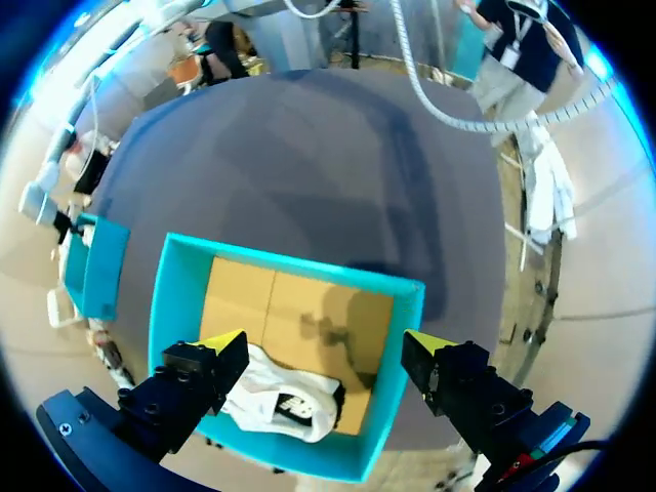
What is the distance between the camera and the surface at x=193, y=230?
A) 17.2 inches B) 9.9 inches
A) 17.2 inches
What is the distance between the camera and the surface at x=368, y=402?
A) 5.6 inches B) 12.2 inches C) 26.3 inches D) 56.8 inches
B) 12.2 inches
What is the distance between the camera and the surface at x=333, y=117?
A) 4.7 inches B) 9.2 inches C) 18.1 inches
C) 18.1 inches
